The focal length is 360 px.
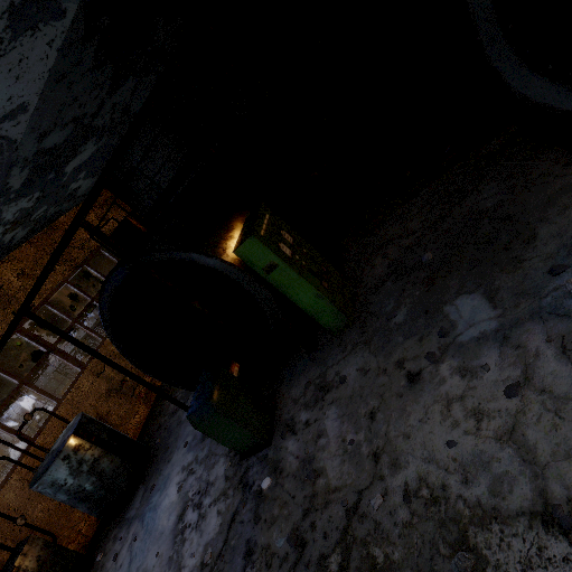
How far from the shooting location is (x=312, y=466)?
500 cm

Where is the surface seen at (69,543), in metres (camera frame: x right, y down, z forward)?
(-5.54, 6.59, 8.83)

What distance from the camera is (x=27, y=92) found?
6590mm

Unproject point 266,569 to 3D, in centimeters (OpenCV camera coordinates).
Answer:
(-25, 358, 446)

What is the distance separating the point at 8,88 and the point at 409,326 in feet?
25.4

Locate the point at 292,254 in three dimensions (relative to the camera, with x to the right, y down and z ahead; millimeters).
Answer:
(100, -533, 6183)

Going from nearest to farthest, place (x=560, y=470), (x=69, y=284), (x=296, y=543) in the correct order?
(x=560, y=470) < (x=296, y=543) < (x=69, y=284)

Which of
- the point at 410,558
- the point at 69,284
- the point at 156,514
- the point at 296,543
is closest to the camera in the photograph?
the point at 410,558

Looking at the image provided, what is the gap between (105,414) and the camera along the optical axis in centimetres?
1131

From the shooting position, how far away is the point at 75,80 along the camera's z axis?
7.86 m

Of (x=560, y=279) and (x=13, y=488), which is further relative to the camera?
(x=13, y=488)

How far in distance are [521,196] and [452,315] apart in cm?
209

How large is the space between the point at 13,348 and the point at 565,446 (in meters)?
42.6

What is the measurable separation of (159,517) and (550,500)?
714 centimetres

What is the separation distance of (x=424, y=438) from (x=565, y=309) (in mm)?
1973

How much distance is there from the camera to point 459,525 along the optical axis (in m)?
3.24

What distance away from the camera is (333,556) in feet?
12.9

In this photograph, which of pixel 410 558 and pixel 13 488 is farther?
pixel 13 488

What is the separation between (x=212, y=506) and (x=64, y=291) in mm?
31377

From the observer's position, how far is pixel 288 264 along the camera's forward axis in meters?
5.83

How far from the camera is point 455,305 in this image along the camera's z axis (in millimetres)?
4943

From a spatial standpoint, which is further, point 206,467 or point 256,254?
point 206,467

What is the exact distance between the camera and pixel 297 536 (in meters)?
4.41
